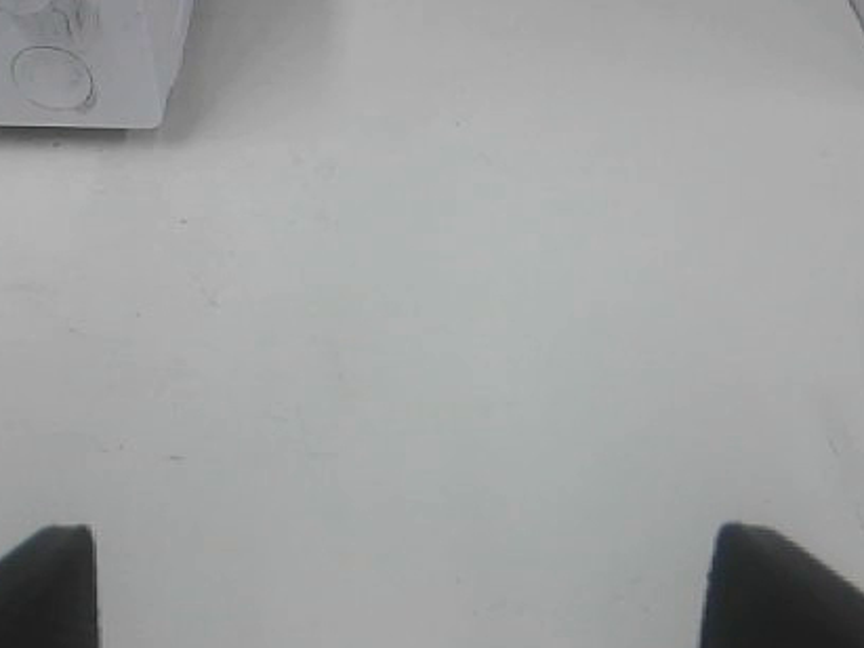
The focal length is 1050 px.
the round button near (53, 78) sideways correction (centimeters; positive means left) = 15.4
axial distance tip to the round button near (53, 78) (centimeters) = 39.9
